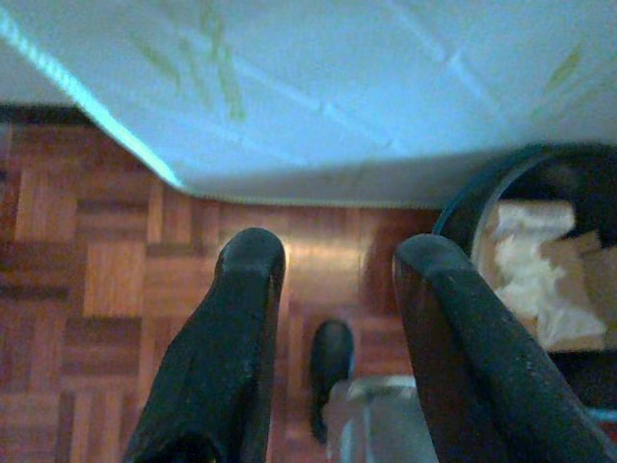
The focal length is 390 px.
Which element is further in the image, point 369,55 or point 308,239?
point 308,239

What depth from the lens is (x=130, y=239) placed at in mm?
649

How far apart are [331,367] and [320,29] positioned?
20.22 inches

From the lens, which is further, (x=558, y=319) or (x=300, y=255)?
(x=300, y=255)

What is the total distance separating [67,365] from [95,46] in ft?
1.895

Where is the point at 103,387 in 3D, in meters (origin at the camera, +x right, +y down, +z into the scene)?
(-0.326, 0.247, 0.618)

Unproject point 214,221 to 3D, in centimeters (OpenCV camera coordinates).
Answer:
(-15.7, -1.8, 64.9)

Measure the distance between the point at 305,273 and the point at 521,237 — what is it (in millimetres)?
323

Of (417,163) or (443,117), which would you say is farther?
(417,163)

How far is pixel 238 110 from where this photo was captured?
0.294 meters

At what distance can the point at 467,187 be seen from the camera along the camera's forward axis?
424mm

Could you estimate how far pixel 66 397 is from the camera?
0.616m

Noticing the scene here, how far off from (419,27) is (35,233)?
692 millimetres

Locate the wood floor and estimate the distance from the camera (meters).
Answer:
(105, 279), 0.642 meters

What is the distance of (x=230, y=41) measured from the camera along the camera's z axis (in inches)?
8.42

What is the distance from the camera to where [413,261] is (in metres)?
0.090

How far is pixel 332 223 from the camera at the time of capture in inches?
25.74

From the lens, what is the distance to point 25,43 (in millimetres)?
218
